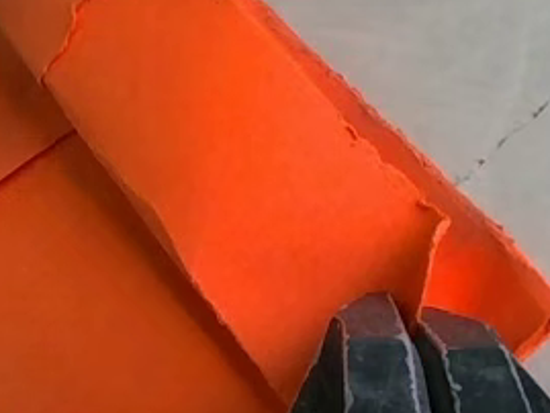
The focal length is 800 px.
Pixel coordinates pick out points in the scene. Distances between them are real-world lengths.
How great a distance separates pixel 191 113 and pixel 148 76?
12 mm

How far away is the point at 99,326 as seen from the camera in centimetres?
14.5

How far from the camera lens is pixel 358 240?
0.106m

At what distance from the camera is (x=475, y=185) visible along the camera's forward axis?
0.129 m

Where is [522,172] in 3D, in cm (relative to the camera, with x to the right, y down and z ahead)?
(4.0, -0.5, 12.6)

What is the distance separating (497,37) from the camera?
0.140 meters

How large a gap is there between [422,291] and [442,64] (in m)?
0.056

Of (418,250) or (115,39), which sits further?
(115,39)

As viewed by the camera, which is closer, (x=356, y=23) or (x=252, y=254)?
(x=252, y=254)

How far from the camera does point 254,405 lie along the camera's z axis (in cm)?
12.2

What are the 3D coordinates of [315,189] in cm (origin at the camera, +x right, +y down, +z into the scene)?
(0.6, -0.2, 11.1)

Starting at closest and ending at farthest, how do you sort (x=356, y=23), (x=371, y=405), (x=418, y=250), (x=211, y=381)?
(x=371, y=405)
(x=418, y=250)
(x=211, y=381)
(x=356, y=23)

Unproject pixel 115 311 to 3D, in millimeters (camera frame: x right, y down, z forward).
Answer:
(-28, 19, 144)

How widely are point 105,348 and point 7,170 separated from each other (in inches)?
2.12

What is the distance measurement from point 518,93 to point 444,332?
6.7cm

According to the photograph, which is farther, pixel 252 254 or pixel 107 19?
pixel 107 19

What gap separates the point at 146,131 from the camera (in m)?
0.128

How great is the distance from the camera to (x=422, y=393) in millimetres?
70

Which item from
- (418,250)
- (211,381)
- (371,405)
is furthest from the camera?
(211,381)

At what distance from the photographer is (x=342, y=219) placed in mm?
108

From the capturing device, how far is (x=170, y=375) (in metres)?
0.132

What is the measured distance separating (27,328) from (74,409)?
0.072 feet
